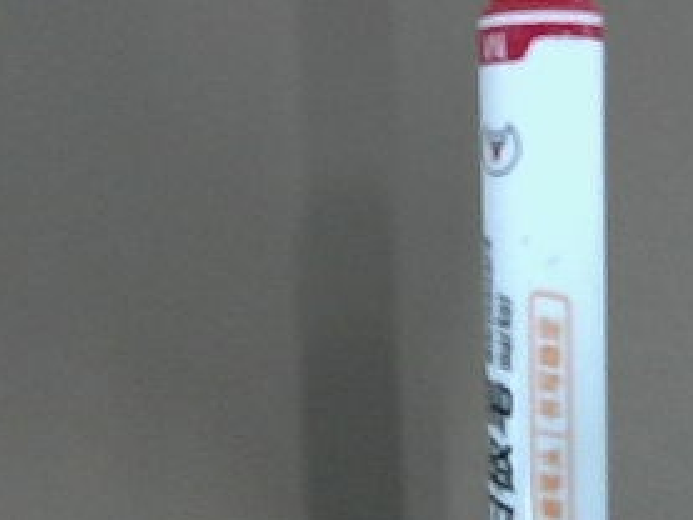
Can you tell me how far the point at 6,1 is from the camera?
219mm

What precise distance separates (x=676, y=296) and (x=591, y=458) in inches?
3.48

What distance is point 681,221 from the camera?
8.34 inches

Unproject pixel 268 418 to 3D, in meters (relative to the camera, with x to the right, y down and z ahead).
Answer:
(-0.014, 0.029, 0.219)

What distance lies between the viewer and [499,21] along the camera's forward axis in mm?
128

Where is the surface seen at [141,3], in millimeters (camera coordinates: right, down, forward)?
(-37, -47, 217)

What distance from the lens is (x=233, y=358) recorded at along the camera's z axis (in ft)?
0.716

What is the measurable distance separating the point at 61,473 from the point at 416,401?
0.217ft

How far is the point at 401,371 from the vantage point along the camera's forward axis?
0.217 metres

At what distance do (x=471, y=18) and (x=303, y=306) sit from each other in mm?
62

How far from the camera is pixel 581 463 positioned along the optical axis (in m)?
0.131

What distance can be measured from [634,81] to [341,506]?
0.096 meters

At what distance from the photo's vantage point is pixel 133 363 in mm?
219

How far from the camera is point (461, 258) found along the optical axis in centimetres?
21.6

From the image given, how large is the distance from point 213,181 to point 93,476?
0.191ft

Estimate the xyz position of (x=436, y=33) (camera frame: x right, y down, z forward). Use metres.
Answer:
(0.017, -0.042, 0.214)

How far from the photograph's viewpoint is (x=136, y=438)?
0.720 feet
